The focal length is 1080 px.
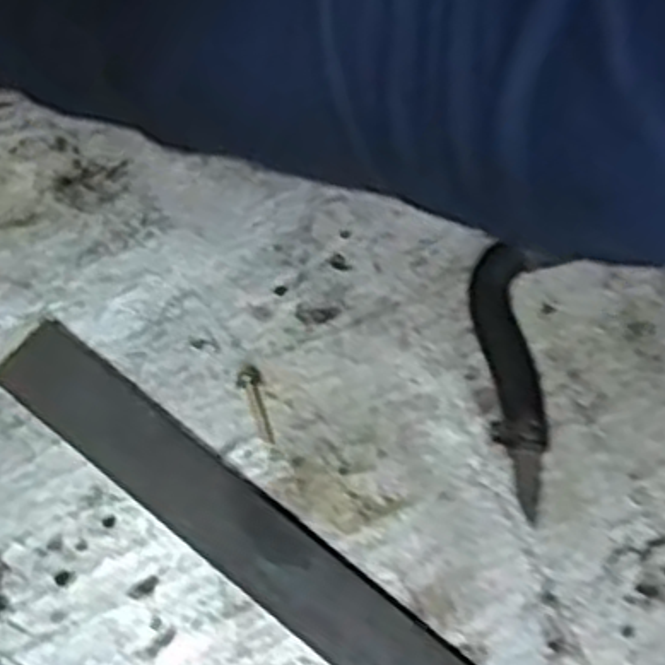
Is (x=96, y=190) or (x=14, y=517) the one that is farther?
(x=96, y=190)

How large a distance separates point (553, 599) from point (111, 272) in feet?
0.85

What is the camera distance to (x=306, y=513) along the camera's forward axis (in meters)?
0.49

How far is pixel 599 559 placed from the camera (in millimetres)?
471

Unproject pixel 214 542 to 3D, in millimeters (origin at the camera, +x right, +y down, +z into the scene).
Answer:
(-52, 93, 473)

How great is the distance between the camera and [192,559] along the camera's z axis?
0.48 m

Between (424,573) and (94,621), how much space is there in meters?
0.15

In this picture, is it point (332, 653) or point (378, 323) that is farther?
point (378, 323)

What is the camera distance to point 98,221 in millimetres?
546

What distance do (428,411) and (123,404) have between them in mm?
140

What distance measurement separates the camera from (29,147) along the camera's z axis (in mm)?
563

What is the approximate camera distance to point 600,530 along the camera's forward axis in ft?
1.56

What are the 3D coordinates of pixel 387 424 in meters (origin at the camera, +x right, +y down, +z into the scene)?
(0.026, 0.043, 0.501)

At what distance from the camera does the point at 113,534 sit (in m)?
0.49

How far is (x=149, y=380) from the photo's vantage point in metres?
0.51

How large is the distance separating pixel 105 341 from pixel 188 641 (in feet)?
0.49

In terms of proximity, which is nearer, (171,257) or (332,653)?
(332,653)

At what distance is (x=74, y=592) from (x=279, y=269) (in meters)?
0.18

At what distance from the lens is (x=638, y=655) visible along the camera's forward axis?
454mm

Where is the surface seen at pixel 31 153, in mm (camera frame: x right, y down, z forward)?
(-149, -87, 563)

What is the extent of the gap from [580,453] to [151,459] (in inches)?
7.70
